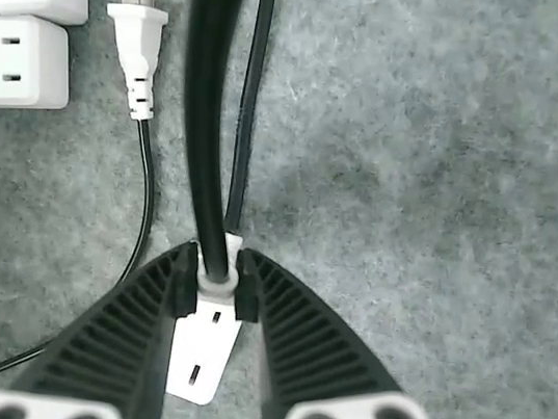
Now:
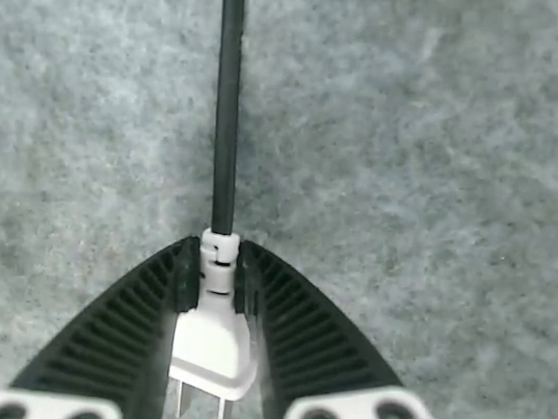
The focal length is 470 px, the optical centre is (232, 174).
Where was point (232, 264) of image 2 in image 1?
moved
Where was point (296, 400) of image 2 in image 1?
on the gripper
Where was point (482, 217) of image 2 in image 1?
out of view
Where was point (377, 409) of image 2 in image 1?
on the gripper
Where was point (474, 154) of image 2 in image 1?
out of view
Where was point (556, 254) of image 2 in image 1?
out of view
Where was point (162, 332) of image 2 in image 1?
on the gripper
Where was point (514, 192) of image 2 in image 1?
out of view
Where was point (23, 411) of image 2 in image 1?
on the gripper
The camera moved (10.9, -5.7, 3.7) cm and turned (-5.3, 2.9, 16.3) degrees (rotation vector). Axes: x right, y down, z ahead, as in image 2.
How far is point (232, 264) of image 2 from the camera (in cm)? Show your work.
Match in image 1: it moved, so can't triangulate
Estimated depth ~ 12.2 cm
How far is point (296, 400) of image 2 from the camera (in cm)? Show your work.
Match in image 1: it moves with the camera, so can't triangulate
Estimated depth ~ 7.9 cm
